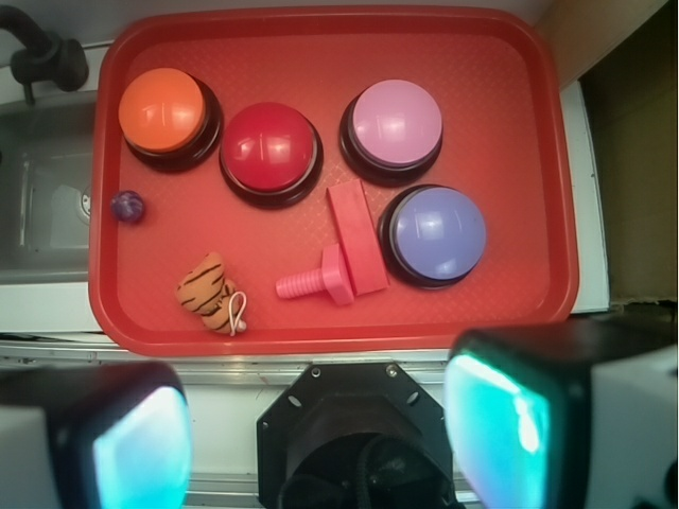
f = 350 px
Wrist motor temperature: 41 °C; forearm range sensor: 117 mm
Judge whether point (x=425, y=402) lies more than 50 cm away from the camera.

Nope.

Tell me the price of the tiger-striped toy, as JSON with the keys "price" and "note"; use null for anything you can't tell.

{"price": null, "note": "The price can't be told from the photo."}

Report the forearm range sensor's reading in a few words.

117 mm

How far away from the viewer does point (x=61, y=105) sit?

Roughly 30.9 cm.

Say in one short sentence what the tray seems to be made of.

The tray seems to be made of plastic.

What's the z-distance of the purple button at (x=435, y=234) from the camera?

Roughly 26.4 cm.

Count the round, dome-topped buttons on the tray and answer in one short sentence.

There are four dome-topped buttons on the tray.

